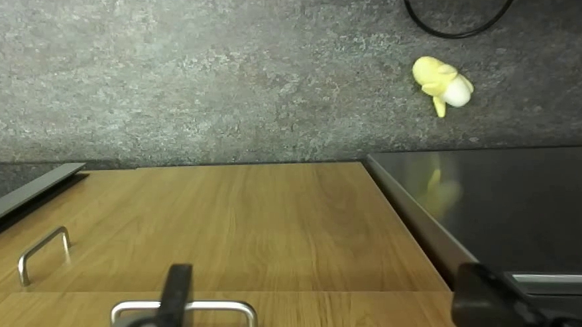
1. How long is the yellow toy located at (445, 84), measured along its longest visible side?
Based on the photo, the length of the yellow toy located at (445, 84) is estimated at 11.3 cm.
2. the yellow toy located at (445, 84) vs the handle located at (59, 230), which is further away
Between the yellow toy located at (445, 84) and the handle located at (59, 230), the greater distance from the camera belongs to the yellow toy.
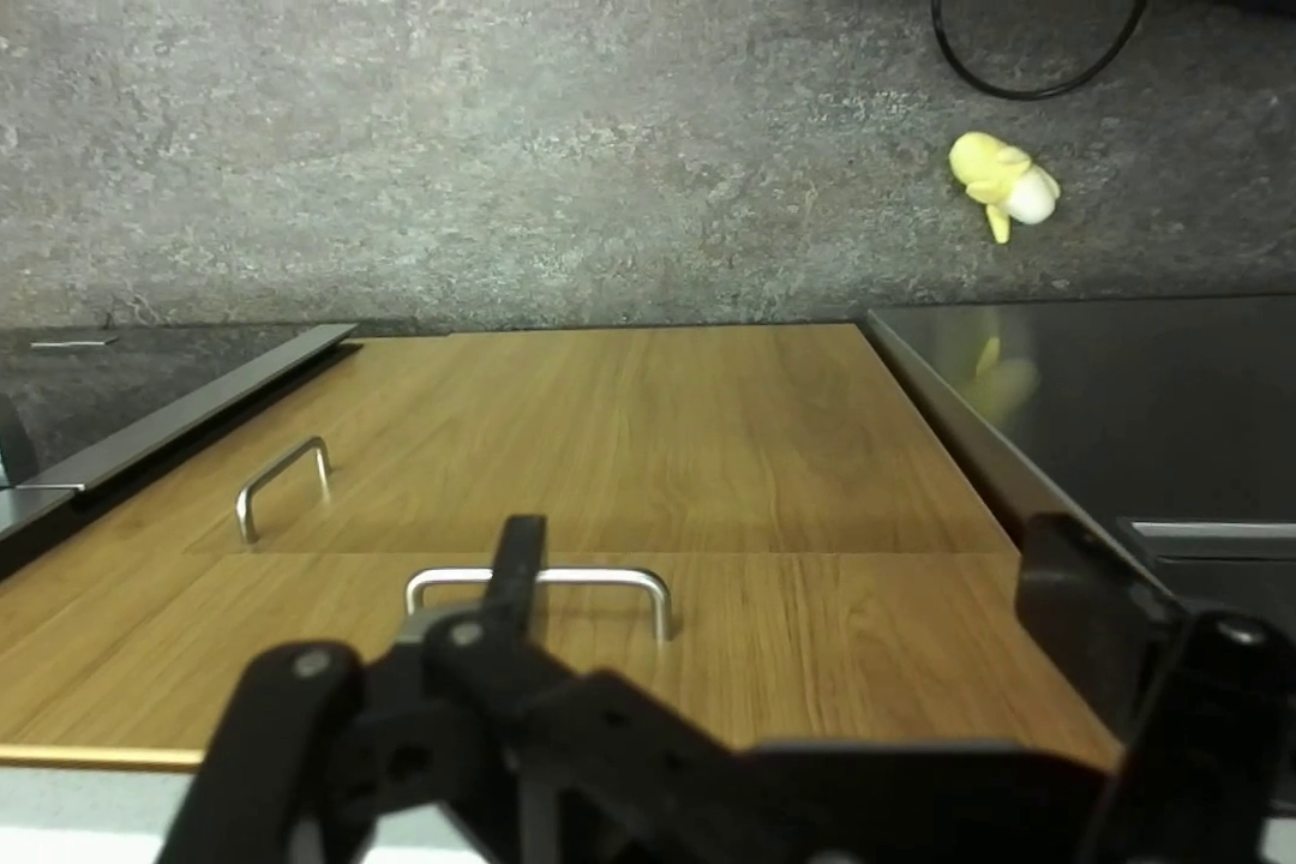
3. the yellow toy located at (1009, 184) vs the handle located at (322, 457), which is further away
Between the yellow toy located at (1009, 184) and the handle located at (322, 457), the greater distance from the camera belongs to the yellow toy.
